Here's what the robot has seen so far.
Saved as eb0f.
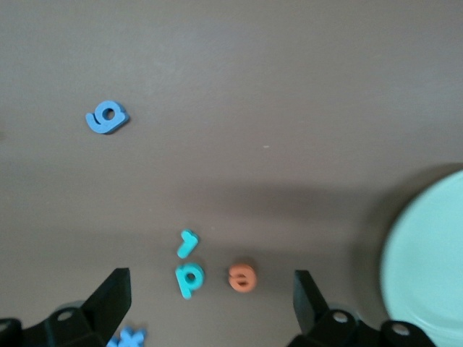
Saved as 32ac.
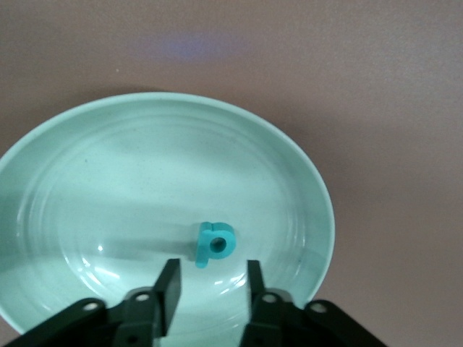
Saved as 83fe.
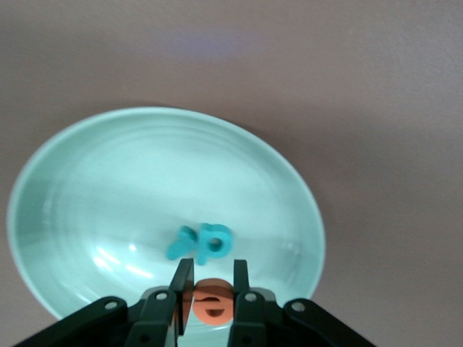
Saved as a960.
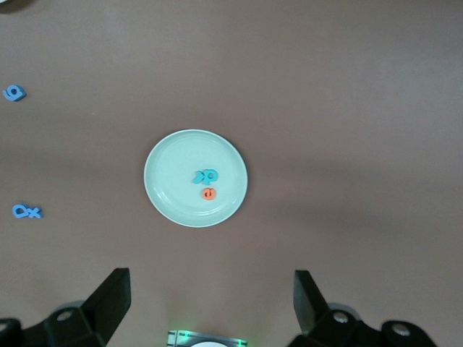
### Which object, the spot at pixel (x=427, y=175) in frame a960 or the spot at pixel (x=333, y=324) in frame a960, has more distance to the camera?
Checking the spot at pixel (x=427, y=175) in frame a960 against the spot at pixel (x=333, y=324) in frame a960, the farther from the camera turns out to be the spot at pixel (x=427, y=175) in frame a960.

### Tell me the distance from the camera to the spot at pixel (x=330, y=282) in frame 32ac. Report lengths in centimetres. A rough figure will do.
The estimated depth of the spot at pixel (x=330, y=282) in frame 32ac from the camera is 23 centimeters.

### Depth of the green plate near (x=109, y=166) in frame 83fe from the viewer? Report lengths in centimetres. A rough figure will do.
The green plate near (x=109, y=166) in frame 83fe sits 18 centimeters from the camera.

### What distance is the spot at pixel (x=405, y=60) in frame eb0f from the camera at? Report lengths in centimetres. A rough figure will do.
From where the picture was taken, the spot at pixel (x=405, y=60) in frame eb0f is about 24 centimeters away.

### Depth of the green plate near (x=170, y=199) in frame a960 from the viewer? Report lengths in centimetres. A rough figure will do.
In camera coordinates, the green plate near (x=170, y=199) in frame a960 has a depth of 57 centimeters.

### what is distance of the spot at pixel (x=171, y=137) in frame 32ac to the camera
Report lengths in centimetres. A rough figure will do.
The spot at pixel (x=171, y=137) in frame 32ac appears at a camera distance of 15 centimeters.

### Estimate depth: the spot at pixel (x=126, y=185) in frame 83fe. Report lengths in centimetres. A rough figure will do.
Looking through the camera, the spot at pixel (x=126, y=185) in frame 83fe is about 18 centimeters away.

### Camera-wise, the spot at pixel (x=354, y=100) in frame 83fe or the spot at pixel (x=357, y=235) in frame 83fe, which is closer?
Between the spot at pixel (x=354, y=100) in frame 83fe and the spot at pixel (x=357, y=235) in frame 83fe, the one that comes first in depth is the spot at pixel (x=354, y=100) in frame 83fe.

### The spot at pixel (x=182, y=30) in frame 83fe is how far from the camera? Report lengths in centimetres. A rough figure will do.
The depth of the spot at pixel (x=182, y=30) in frame 83fe is 15 centimeters.

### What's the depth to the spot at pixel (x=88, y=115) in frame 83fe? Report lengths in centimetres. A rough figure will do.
The spot at pixel (x=88, y=115) in frame 83fe sits 17 centimeters from the camera.

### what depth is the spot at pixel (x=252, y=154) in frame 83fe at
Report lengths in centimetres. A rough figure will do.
In camera coordinates, the spot at pixel (x=252, y=154) in frame 83fe has a depth of 17 centimeters.

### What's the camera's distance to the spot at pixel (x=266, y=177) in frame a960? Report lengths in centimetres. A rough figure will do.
The distance from the camera to the spot at pixel (x=266, y=177) in frame a960 is 56 centimeters.

